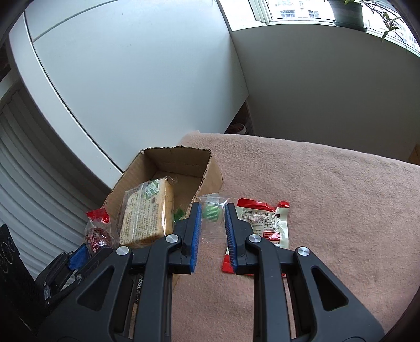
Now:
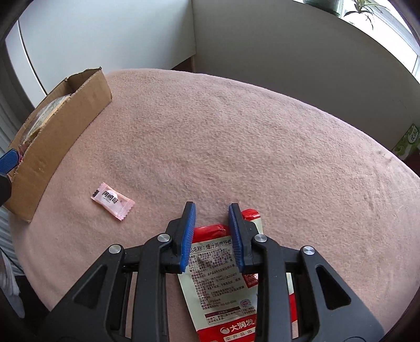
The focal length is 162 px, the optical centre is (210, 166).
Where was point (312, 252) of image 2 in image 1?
on the gripper
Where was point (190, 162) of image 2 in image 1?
[339, 242]
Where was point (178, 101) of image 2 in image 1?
[306, 183]
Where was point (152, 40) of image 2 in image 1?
[213, 91]
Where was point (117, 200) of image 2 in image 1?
hidden
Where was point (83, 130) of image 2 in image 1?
hidden
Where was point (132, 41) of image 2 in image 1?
[197, 95]
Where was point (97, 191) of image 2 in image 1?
hidden
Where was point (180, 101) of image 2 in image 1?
[308, 183]
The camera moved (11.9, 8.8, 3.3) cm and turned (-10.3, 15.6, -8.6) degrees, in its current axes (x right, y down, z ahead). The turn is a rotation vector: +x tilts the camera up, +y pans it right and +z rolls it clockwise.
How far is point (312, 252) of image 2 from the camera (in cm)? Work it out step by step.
In image 1: it moves with the camera, so can't triangulate
Estimated depth ≈ 6.1 cm
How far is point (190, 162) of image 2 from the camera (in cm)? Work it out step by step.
In image 1: (339, 242)
Lens distortion: too large to triangulate
Estimated depth ≈ 15.2 cm
